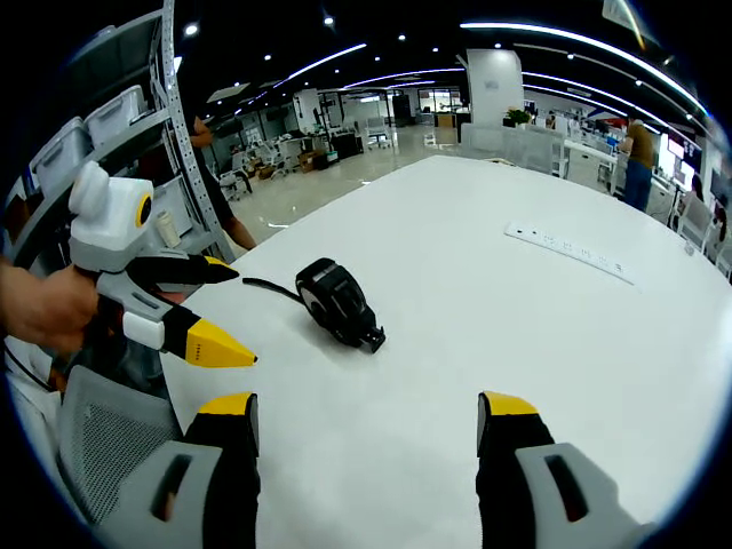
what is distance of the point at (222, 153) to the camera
Somewhere near 455.1 cm.
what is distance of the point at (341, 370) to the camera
Somewhere near 24.9 cm.
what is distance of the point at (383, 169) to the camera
Somewhere near 359.1 cm.
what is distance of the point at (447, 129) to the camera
Somewhere near 500.6 cm.
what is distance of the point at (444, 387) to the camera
Somewhere near 21.5 cm.
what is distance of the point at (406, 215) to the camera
Somewhere near 50.6 cm.
